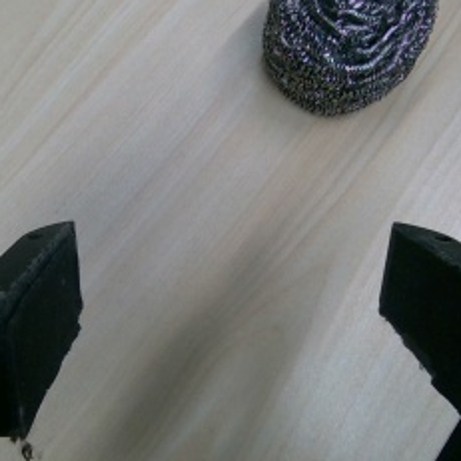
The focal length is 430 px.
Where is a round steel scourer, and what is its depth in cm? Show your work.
Position in the image: (348, 28)
Opposite edges: (264, 48), (422, 48)
Span in pixels = 422 - 264 = 158 px
True span ≈ 5.5 cm
Depth = focal length * true span / span in pixels = 430 * 5.5 / 158 = 15.0 cm
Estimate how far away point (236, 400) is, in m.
0.157
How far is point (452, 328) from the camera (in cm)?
7.8
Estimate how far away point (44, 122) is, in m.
0.182
